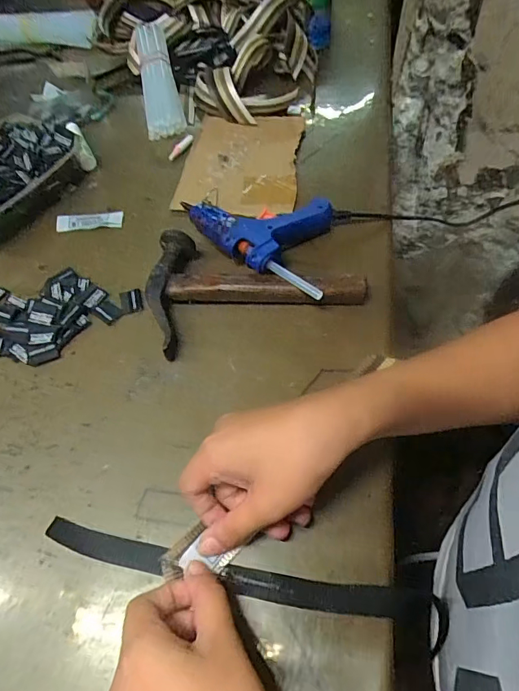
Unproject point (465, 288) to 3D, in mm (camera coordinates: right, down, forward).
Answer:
(312, -87, 674)

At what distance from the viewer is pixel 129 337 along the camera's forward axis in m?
0.378

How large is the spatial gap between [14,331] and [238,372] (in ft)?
0.651

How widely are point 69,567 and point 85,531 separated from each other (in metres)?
0.022

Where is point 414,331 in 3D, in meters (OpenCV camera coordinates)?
(0.272, -0.024, 0.778)

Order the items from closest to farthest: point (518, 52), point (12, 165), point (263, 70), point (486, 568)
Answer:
point (486, 568)
point (518, 52)
point (12, 165)
point (263, 70)

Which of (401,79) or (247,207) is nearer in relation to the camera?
(247,207)

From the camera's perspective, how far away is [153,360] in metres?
0.365

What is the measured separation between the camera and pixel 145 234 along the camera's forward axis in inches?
17.74

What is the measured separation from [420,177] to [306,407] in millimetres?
426

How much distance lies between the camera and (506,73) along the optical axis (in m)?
0.418

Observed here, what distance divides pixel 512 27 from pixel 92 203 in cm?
43.2

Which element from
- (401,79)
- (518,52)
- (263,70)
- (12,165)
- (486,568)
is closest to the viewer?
(486,568)

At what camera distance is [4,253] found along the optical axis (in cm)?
44.6

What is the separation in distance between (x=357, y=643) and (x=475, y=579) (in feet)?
0.261

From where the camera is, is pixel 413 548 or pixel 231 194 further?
pixel 231 194

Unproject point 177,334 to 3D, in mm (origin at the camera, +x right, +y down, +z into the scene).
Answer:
(-68, -9, 373)

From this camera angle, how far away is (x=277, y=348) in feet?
1.203

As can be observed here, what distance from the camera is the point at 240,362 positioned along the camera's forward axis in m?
0.358

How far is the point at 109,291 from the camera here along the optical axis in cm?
40.7

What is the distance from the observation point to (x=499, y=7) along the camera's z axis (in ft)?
1.232

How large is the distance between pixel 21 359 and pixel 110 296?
91 mm
